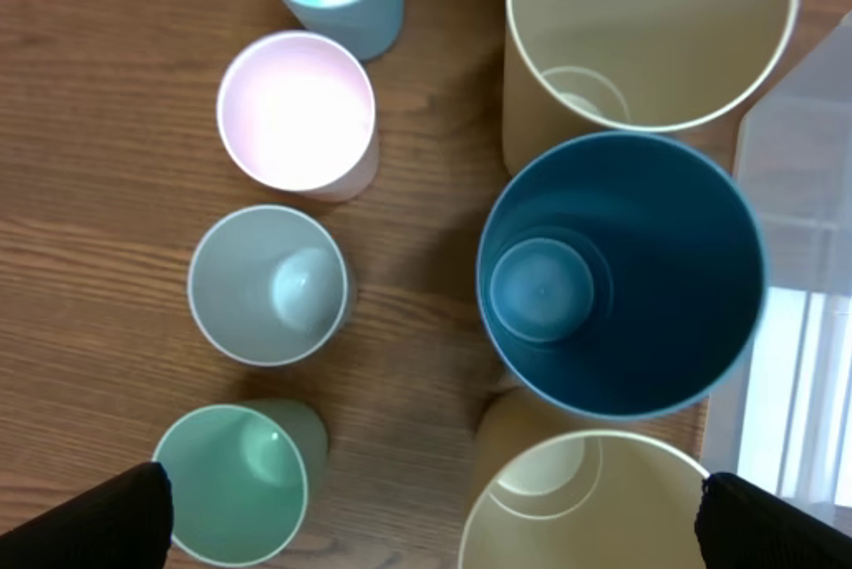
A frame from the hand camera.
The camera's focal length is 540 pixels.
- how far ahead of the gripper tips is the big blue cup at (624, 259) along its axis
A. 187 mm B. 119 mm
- A.
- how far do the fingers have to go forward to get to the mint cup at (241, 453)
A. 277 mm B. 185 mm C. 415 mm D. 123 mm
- B.
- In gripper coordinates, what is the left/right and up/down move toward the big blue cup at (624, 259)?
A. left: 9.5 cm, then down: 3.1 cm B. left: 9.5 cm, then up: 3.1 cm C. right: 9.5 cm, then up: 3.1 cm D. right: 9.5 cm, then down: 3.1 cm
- D.
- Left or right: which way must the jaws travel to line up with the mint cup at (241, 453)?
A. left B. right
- A.
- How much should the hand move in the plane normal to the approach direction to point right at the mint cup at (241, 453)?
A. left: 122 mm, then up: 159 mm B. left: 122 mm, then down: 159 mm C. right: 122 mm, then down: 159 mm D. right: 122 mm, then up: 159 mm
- B.
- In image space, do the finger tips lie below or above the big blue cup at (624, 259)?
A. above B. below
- B.
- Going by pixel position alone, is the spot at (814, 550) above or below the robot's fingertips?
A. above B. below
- B.
